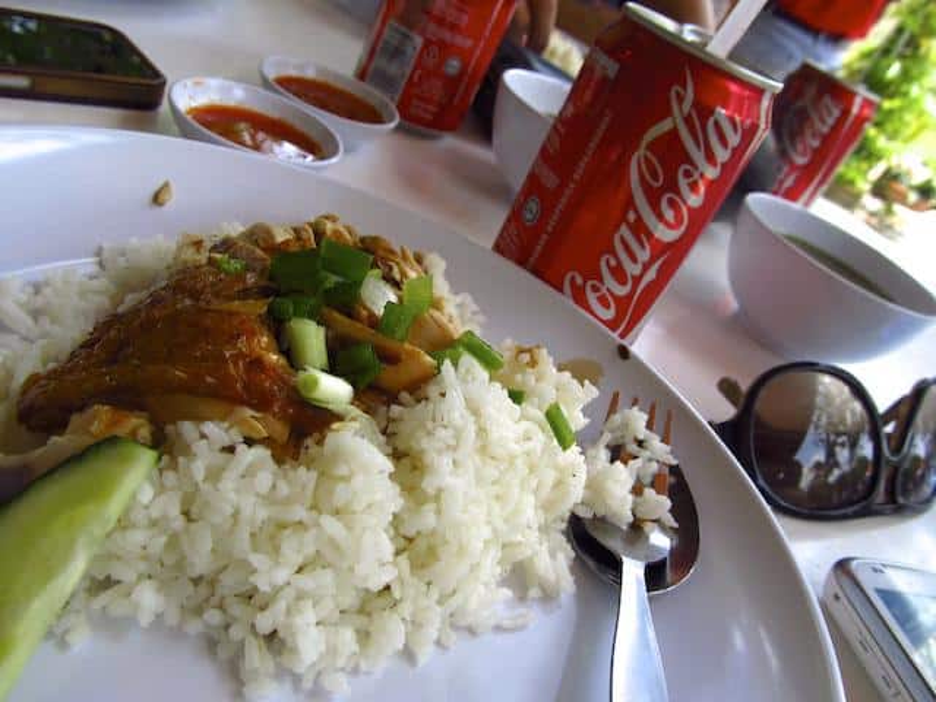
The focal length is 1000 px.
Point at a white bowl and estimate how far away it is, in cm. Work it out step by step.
Pixel: (250, 101)
Edge pixels: (170, 91), (340, 141)
Size in the image = sqrt((340 - 170)^2 + (141 - 91)^2) = 177 px
True size: about 8.3 cm
Distance = focal length * true size / size in the image = 1000 * 8.3 / 177 = 46.9 cm
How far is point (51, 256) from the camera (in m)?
0.355
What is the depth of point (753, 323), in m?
0.540
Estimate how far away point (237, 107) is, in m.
0.473
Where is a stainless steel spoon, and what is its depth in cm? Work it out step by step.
Pixel: (661, 568)
Edge pixels: (585, 563), (698, 527)
Size in the image = sqrt((698 - 585)^2 + (563 - 527)^2) = 119 px
True size: about 4.1 cm
Distance = focal length * true size / size in the image = 1000 * 4.1 / 119 = 34.5 cm
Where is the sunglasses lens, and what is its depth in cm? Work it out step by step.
Pixel: (813, 442)
Edge pixels: (783, 373), (843, 508)
Size in the image = sqrt((843 - 783)^2 + (508 - 373)^2) = 148 px
True size: about 6.5 cm
Distance = focal length * true size / size in the image = 1000 * 6.5 / 148 = 43.9 cm
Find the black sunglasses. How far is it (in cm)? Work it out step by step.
Pixel: (831, 443)
Edge pixels: (714, 426), (933, 467)
Size in the image = sqrt((933 - 714)^2 + (467 - 426)^2) = 223 px
True size: about 10.0 cm
Distance = focal length * true size / size in the image = 1000 * 10.0 / 223 = 44.8 cm
